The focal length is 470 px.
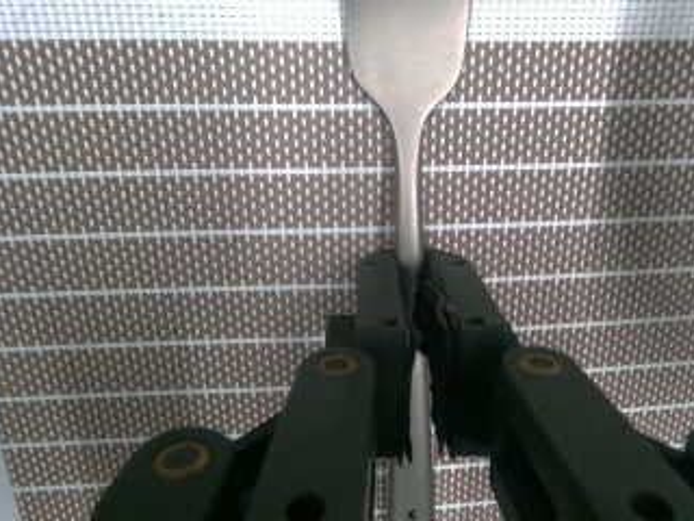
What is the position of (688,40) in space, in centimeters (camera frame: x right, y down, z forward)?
(7.1, -4.6, 9.4)

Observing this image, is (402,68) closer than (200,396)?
Yes

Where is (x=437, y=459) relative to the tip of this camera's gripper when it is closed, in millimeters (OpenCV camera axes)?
(10, 45, 10)

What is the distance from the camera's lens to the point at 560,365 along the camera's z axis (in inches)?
2.67

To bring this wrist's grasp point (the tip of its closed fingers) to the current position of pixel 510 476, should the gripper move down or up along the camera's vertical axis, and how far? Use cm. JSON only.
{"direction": "down", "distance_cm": 2.5}

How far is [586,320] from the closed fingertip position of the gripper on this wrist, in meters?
0.047

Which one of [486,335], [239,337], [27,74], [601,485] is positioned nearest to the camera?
[601,485]

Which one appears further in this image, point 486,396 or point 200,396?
point 200,396

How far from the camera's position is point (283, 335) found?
0.375 ft

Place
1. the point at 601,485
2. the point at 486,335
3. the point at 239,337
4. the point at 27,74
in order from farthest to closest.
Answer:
1. the point at 239,337
2. the point at 27,74
3. the point at 486,335
4. the point at 601,485

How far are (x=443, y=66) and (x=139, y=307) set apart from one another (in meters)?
0.085

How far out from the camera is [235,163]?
0.330 feet

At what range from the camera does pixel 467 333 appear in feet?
0.236

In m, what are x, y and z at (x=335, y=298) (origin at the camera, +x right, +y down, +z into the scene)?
(-0.003, 0.009, 0.112)

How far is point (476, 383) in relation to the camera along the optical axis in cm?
7.4

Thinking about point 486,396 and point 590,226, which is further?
point 590,226

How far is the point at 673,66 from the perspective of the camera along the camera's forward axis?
0.315 ft

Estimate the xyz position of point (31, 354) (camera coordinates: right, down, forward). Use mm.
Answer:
(-74, 22, 114)

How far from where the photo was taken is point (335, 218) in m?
0.105

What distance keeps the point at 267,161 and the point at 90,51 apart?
39 millimetres

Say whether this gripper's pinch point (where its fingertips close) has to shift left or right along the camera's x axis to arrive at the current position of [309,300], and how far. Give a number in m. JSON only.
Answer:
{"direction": "left", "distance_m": 0.023}

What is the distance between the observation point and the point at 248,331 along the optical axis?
0.114 m

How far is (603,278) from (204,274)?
0.094 metres

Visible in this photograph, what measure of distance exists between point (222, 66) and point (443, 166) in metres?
0.050

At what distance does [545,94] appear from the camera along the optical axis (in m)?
0.097

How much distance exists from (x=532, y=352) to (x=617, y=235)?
0.179 ft

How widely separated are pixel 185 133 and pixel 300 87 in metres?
0.025
